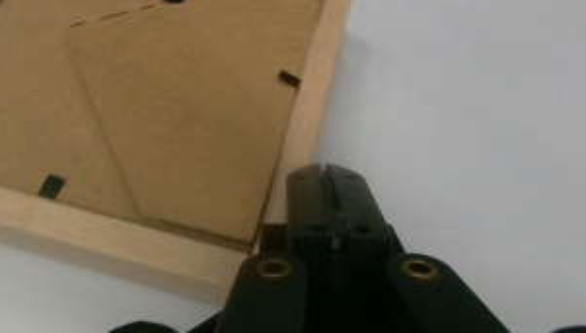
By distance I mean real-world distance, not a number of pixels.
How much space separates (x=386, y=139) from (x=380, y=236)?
93mm

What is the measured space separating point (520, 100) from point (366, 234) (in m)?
0.144

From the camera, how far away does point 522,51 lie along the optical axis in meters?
0.203

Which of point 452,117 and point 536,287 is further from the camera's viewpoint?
point 452,117

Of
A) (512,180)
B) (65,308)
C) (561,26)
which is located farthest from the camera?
(561,26)

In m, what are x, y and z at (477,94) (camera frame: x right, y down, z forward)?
(0.079, -0.031, 0.184)

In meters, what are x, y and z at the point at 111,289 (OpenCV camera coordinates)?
(-0.053, 0.036, 0.121)

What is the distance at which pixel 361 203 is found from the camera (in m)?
0.087

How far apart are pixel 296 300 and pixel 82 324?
83mm

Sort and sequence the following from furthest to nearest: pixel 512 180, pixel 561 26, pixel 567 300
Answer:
pixel 561 26 → pixel 512 180 → pixel 567 300

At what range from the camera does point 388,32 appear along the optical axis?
0.195 metres

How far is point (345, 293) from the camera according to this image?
7.7 centimetres

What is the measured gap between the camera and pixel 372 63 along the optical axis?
0.184m

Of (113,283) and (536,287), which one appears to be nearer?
(113,283)

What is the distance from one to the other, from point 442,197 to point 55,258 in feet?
0.426

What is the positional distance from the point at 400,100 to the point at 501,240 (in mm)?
66

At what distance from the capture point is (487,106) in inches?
7.14

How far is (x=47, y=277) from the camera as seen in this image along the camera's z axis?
0.395ft

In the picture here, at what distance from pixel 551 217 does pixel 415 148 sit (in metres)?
0.055

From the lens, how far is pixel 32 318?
0.375ft

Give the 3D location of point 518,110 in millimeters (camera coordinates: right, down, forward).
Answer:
(96, -24, 183)

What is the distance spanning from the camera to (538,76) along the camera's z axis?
19.5 cm

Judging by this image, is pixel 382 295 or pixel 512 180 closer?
pixel 382 295
